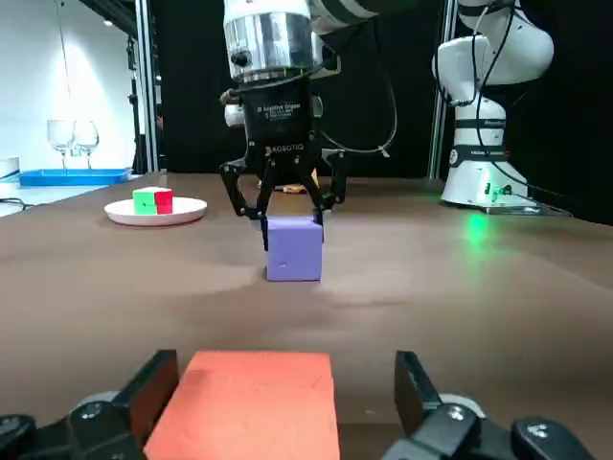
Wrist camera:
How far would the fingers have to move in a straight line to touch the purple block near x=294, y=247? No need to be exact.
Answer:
10 in
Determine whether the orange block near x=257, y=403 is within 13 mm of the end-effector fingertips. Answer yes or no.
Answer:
No
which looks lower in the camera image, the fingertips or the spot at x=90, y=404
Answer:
The spot at x=90, y=404
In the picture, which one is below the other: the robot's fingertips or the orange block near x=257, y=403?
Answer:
The orange block near x=257, y=403
